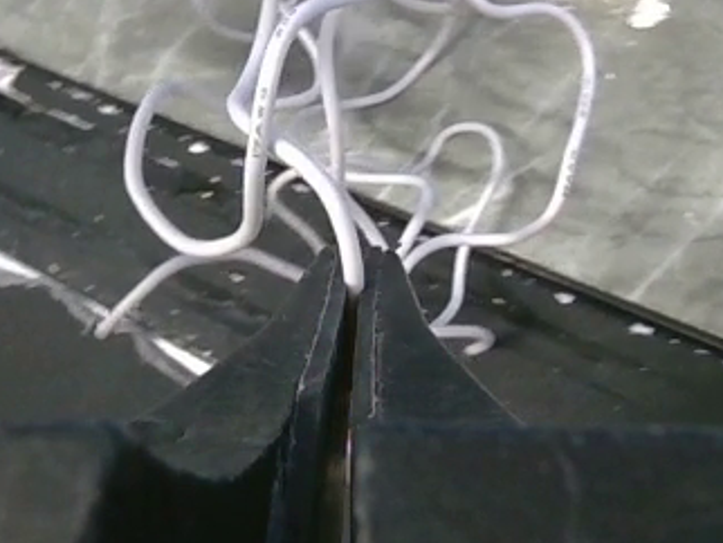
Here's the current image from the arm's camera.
In three-dimensional space, how far apart are the spot at pixel <683, 353> and the spot at pixel <441, 10>?
Options: 2.5 cm | 5.3 cm | 11.2 cm | 23.7 cm
Answer: 11.2 cm
Tell me how far it is between the spot at pixel <623, 270> and the spot at pixel <108, 263>.
Options: 23.0 cm | 16.1 cm | 32.7 cm
Answer: 16.1 cm
I want the depth gap: how far behind the spot at pixel <450, 324> is the spot at pixel <108, 263>?
Options: 9.4 cm | 4.5 cm
Answer: 4.5 cm
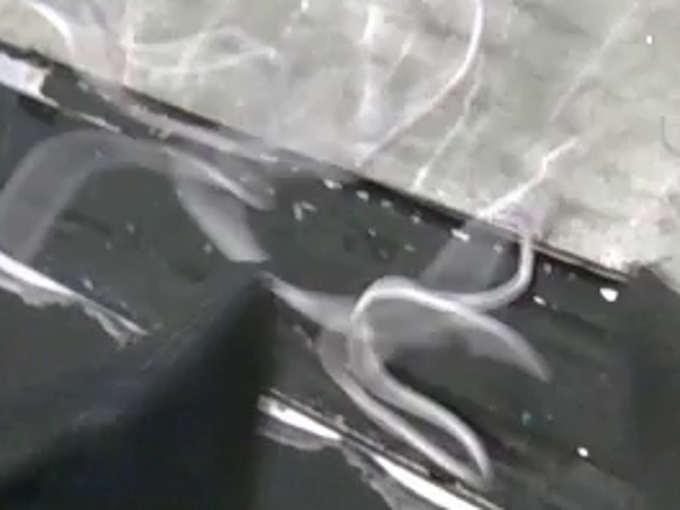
In three-dimensional space, how far apart are the spot at pixel <534, 307> and the spot at pixel <148, 323>?
Options: 22.9 cm | 42.0 cm | 12.5 cm
Answer: 12.5 cm
Tell me how far it is between the spot at pixel <217, 222> and the spot at pixel <449, 24>.
Options: 17.0 cm | 2.6 cm | 4.9 cm | 9.1 cm
Answer: 9.1 cm
I want the depth gap: how far behind the spot at pixel <534, 307> is the spot at pixel <148, 323>?
Options: 7.2 cm | 15.4 cm
Answer: 7.2 cm
